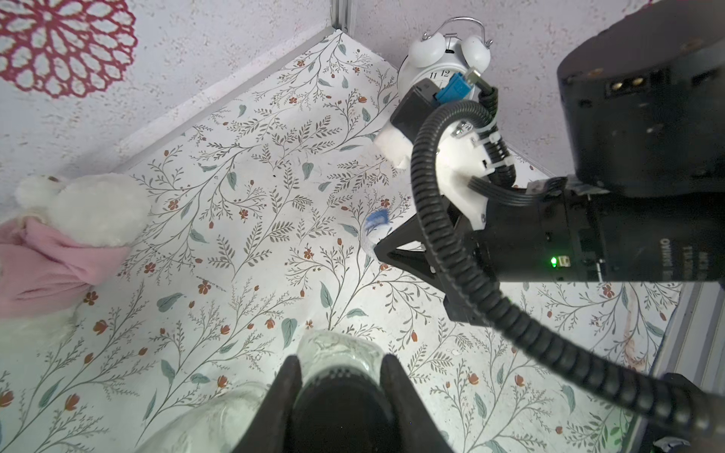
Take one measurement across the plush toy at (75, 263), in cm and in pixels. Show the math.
Actual size: about 17.3 cm
Endpoints: (75, 179), (75, 325)
Apparent size = 325 - 179 = 146 px
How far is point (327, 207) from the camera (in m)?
0.378
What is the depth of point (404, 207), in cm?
38.1
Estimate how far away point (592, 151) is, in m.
0.116
